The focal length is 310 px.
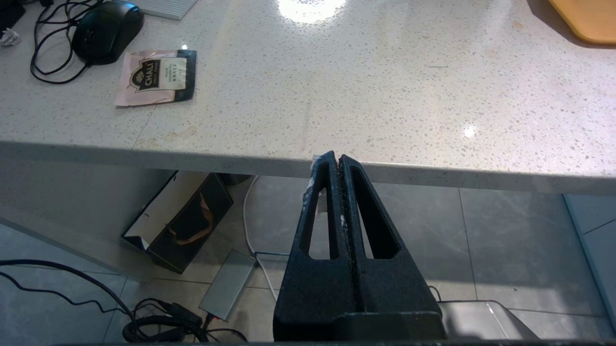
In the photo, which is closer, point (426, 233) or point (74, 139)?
point (74, 139)

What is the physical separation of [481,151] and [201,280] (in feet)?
3.509

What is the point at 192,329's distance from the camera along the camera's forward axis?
0.985 metres

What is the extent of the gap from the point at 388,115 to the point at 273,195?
1001 millimetres

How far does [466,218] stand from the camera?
1.212m

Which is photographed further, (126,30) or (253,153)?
(126,30)

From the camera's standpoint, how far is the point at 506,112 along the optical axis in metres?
0.367

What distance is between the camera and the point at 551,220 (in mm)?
1198

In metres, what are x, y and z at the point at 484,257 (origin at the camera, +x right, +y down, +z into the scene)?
(0.645, 0.289, 1.133)

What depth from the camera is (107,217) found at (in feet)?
2.857

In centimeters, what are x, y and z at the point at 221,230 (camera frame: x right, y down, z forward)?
(-34.0, 20.9, 125.2)

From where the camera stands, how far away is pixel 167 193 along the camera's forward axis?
39.24 inches

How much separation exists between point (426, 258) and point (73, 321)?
4.107 feet

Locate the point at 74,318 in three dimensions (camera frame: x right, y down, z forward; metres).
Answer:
(-0.803, 0.488, 1.080)

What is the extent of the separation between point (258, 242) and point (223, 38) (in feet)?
2.941

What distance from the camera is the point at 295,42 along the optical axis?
44.0 cm

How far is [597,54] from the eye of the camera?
0.413m

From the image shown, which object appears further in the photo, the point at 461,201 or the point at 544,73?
the point at 461,201

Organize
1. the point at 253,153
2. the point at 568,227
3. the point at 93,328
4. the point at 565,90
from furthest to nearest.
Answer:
the point at 568,227
the point at 93,328
the point at 565,90
the point at 253,153

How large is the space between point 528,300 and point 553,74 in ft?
3.151

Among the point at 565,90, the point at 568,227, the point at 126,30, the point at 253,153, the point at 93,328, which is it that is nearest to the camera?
the point at 253,153

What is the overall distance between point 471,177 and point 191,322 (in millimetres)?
984

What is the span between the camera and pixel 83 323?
1.070m
